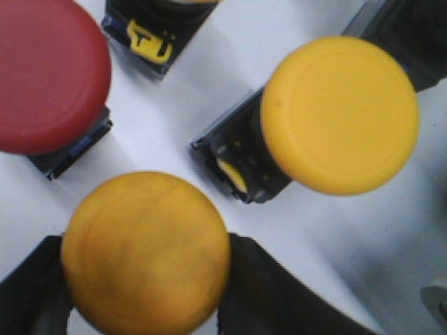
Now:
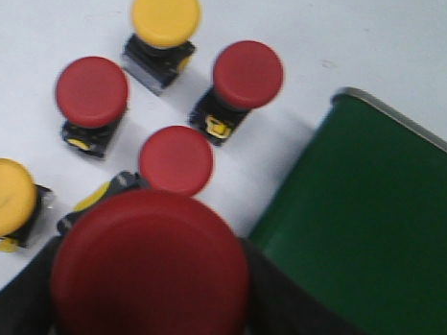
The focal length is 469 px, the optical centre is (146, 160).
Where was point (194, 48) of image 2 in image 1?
out of view
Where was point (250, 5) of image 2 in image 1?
out of view
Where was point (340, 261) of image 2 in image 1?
out of view
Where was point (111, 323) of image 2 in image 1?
moved
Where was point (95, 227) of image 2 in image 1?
moved
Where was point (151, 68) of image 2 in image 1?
out of view
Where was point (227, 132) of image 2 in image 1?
out of view
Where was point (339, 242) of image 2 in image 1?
out of view
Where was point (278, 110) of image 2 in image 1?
out of view
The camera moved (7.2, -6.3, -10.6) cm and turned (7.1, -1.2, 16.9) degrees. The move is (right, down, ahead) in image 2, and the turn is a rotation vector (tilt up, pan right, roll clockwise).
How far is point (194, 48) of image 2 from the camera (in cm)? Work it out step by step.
Same point in image 1: out of view, so can't triangulate
Estimated depth: about 28.6 cm
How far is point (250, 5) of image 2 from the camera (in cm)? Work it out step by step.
Same point in image 1: out of view, so can't triangulate
Estimated depth: about 33.9 cm
